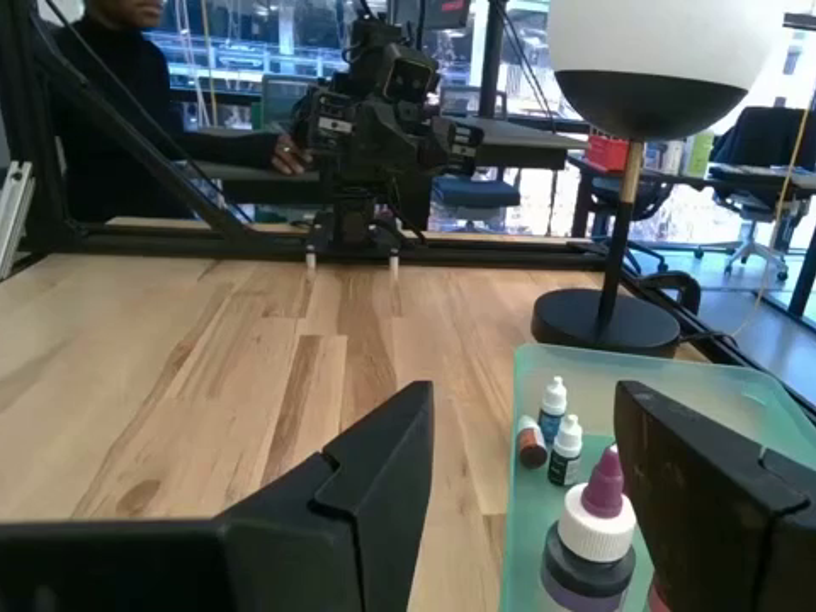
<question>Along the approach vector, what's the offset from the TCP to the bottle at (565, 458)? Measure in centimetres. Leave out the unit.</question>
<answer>20</answer>
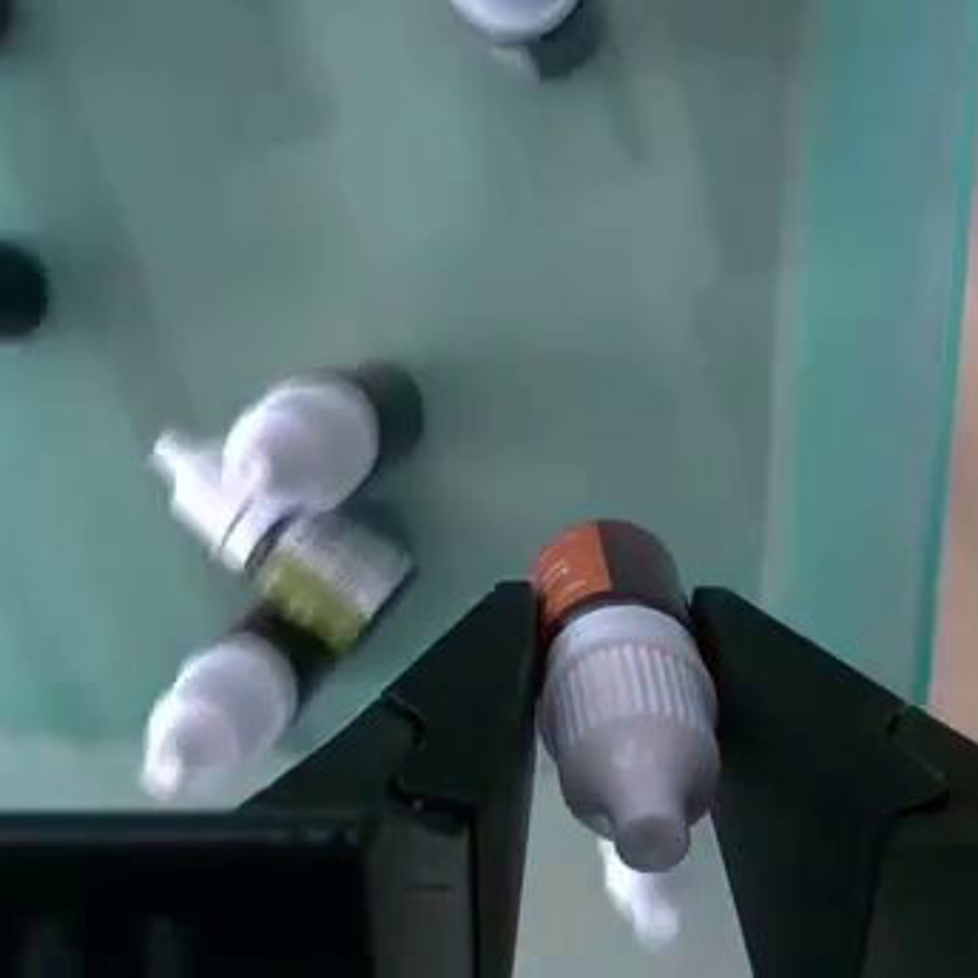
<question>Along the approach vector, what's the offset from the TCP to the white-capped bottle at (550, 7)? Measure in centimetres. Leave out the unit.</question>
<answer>6</answer>
